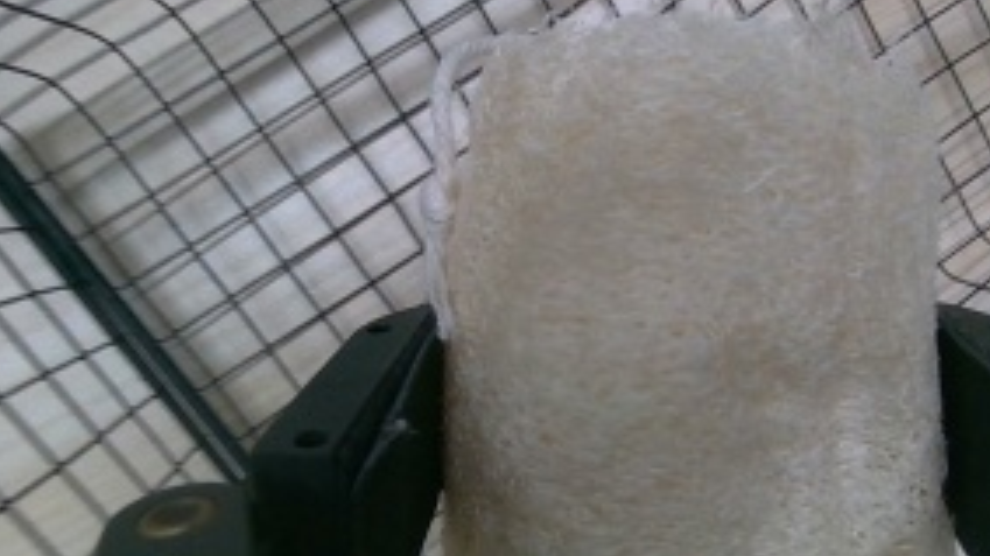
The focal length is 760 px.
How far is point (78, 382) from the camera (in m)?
0.157
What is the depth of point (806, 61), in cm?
7.9
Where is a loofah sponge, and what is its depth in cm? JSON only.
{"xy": [697, 540], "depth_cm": 7.7}
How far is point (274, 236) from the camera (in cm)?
15.9
